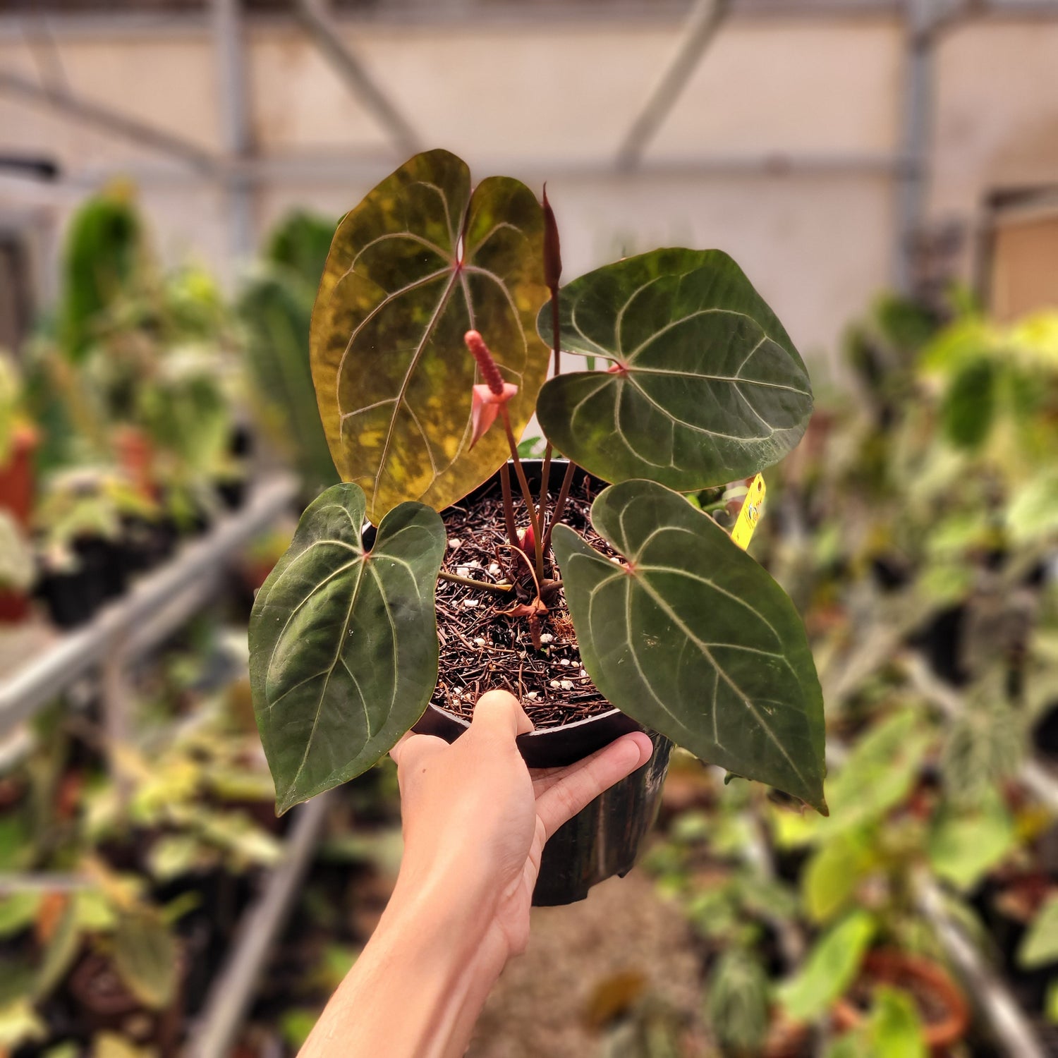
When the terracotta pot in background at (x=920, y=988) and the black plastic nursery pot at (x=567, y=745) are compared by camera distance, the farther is the terracotta pot in background.
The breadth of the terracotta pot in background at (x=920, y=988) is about 0.7 ft.
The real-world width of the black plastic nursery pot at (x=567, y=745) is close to 0.5 ft.
